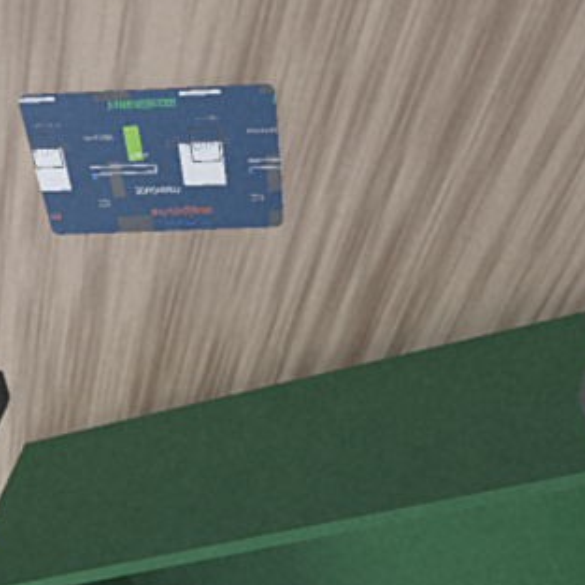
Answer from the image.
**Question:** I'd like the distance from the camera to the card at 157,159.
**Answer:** 22.5 centimeters.

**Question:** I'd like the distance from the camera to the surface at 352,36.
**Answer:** 20.0 centimeters.

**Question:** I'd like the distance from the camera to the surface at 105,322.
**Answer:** 26.8 centimeters.

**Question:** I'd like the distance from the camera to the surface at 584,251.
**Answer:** 24.5 centimeters.

